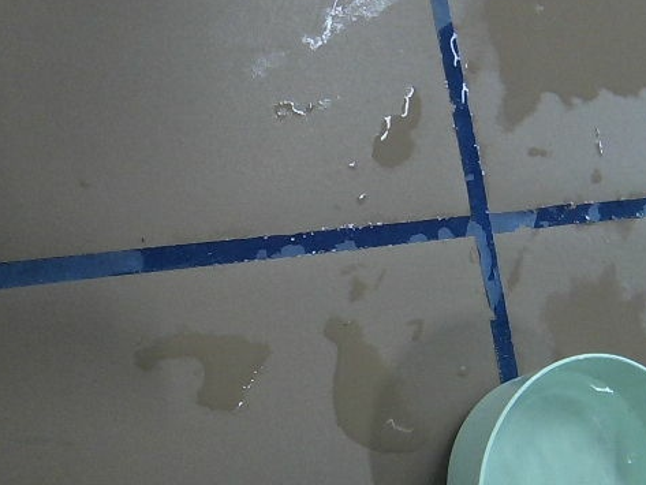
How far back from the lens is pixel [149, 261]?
around 25.7 cm
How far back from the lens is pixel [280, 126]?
around 28.6 cm
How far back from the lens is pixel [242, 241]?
around 27.1 cm
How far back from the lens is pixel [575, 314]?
around 32.0 cm
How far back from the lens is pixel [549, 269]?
around 31.9 cm
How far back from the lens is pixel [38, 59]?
around 25.7 cm
